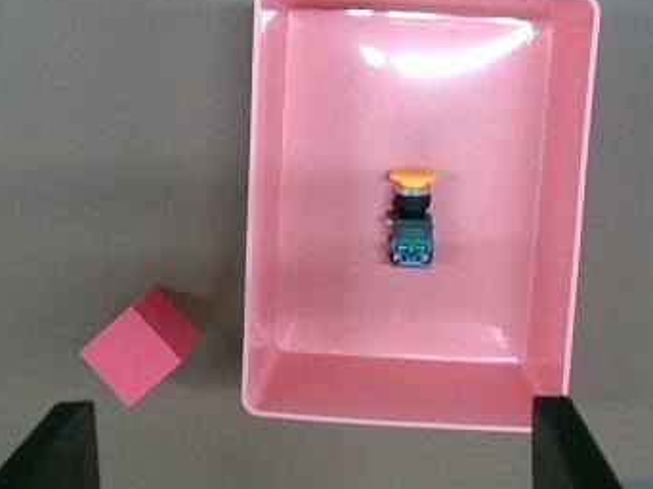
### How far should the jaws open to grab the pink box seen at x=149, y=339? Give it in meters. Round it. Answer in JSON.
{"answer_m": 0.08}

